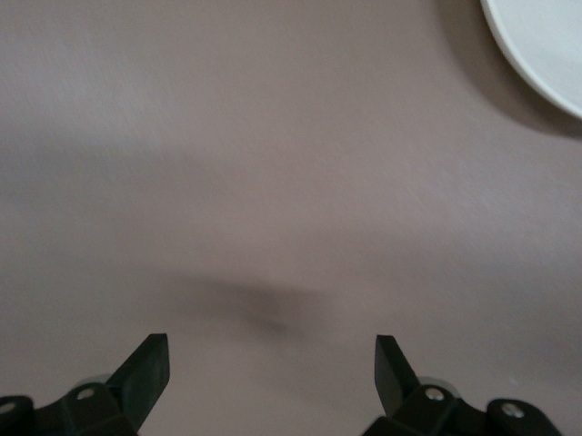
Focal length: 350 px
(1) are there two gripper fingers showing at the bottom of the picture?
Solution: yes, there are two gripper fingers at the bottom, one on the left and one on the right.
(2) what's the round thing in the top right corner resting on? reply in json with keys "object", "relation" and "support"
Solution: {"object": "white plate", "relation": "on", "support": "smooth pinkish-grey surface"}
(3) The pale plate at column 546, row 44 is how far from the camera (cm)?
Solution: 18.2cm
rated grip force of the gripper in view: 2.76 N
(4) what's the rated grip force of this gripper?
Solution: the gripper's rated grip force is 2.76 N.
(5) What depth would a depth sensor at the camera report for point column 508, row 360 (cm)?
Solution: 21.6cm
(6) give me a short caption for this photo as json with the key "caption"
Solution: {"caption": "a robot gripper over a mostly bare surface with part of a white plate in the corner"}
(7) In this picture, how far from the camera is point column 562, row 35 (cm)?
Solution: 18.4cm
